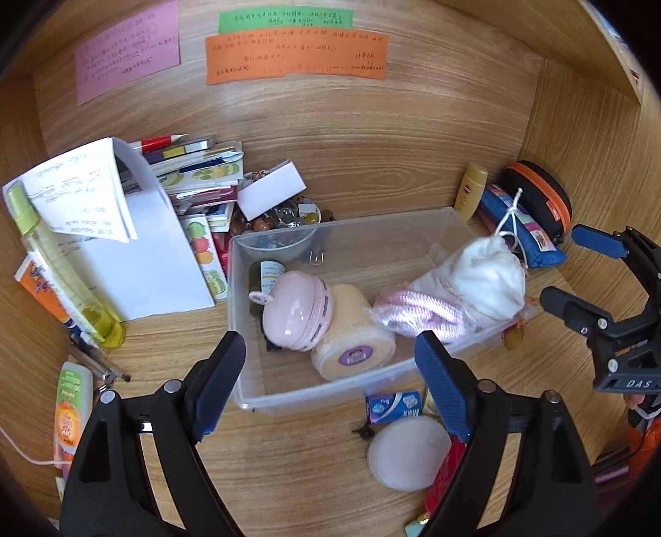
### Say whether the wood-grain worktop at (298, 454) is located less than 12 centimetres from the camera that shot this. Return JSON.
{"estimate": false}

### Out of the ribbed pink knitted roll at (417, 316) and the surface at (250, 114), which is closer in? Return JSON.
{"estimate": "ribbed pink knitted roll at (417, 316)"}

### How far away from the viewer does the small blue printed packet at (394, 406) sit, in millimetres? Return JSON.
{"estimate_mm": 192}

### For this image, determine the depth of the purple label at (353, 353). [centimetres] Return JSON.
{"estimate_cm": 18.8}

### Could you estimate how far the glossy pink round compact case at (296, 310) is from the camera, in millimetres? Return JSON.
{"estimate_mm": 173}

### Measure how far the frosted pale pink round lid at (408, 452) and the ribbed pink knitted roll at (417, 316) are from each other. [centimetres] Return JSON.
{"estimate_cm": 10.6}

